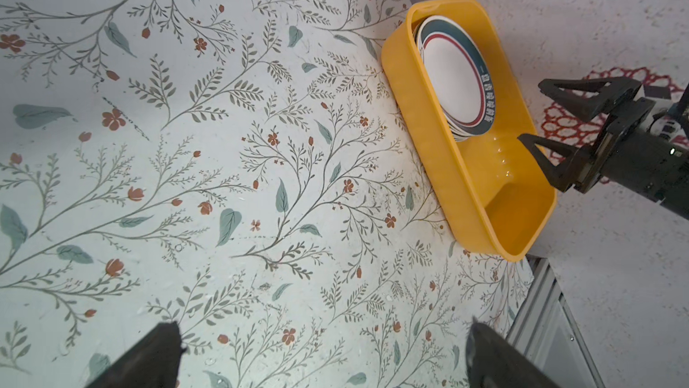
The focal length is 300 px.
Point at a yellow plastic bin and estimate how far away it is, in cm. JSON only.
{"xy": [495, 193], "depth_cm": 54.3}
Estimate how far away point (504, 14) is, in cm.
50.7
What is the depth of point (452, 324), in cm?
41.5
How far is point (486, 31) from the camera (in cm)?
52.6
